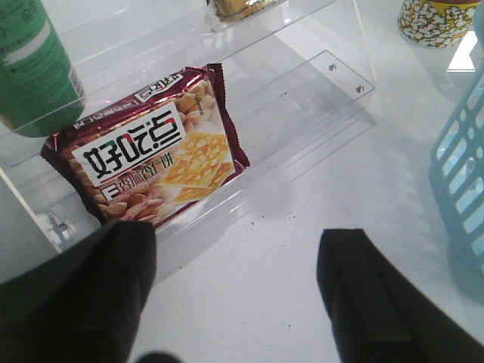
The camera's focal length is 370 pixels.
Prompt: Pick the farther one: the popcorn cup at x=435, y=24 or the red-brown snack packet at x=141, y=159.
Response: popcorn cup

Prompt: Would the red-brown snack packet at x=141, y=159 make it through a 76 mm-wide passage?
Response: no

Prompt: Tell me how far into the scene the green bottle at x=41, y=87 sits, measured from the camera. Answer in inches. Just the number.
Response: 10.0

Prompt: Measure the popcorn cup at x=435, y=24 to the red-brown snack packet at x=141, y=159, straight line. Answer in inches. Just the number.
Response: 15.8

